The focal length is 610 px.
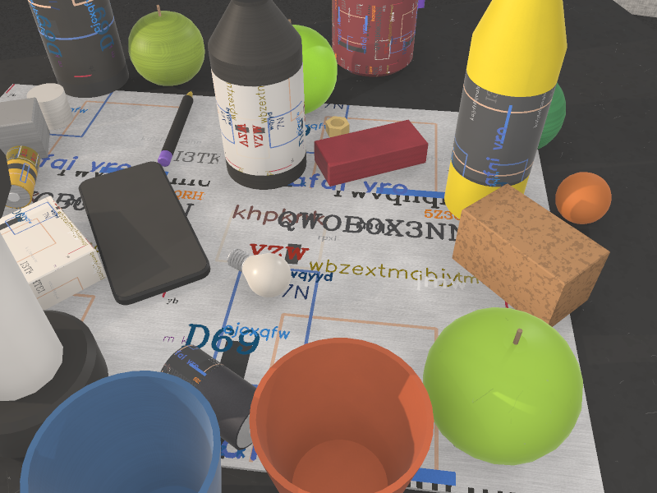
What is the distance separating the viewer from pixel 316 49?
53.0 cm

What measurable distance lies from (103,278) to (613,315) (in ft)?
1.17

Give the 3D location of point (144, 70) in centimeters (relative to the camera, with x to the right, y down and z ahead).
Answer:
(-17.5, -16.8, 58.2)

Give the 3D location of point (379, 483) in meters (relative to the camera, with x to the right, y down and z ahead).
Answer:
(0.027, 0.128, 0.329)

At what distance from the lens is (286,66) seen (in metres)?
0.43

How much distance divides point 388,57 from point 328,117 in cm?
9.8

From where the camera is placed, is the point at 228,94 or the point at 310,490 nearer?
the point at 310,490

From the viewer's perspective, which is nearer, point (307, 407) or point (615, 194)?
point (307, 407)

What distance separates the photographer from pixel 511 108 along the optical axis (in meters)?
0.40

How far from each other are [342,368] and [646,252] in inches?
10.94

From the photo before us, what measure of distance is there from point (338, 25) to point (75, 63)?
25.5 centimetres

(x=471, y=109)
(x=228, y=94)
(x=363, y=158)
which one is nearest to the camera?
(x=471, y=109)

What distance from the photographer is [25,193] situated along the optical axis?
480 mm

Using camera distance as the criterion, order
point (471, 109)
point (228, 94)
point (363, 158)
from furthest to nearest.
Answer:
1. point (363, 158)
2. point (228, 94)
3. point (471, 109)

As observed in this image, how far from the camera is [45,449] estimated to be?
0.843 ft

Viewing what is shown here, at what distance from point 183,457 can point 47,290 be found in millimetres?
170

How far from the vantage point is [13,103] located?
526 mm

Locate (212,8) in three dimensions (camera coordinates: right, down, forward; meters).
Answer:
(-0.509, -1.041, 2.673)

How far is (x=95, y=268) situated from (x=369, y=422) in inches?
8.79

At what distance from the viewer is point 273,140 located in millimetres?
471

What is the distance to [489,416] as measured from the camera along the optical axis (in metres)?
0.29

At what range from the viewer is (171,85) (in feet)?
1.99
